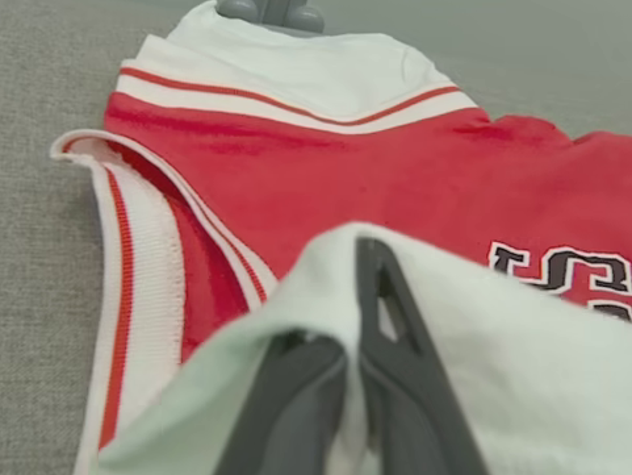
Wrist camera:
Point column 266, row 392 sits 7.5 centimetres from the camera.
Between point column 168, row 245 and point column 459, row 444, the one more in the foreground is point column 459, row 444.
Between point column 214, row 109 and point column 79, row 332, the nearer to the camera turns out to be point column 79, row 332.
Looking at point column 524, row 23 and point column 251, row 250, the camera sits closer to point column 251, row 250.
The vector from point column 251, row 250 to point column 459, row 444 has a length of 13.6 centimetres.
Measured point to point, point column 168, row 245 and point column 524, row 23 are 65.7 centimetres apart.
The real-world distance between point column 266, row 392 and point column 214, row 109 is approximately 18.5 centimetres.
